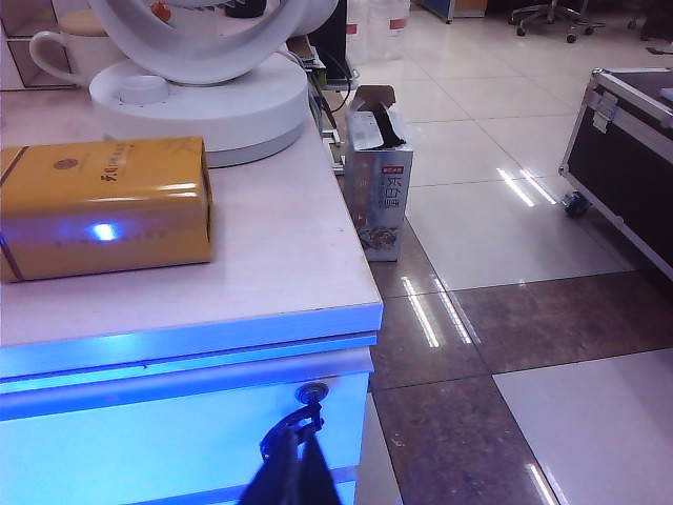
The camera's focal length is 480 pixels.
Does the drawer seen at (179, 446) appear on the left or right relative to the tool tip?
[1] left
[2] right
1
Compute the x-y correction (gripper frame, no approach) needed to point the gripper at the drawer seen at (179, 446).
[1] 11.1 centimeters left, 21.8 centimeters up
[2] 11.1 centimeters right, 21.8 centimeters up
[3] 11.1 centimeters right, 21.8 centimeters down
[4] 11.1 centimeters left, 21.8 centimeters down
4
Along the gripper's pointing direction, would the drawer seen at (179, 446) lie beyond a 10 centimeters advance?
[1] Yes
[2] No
1
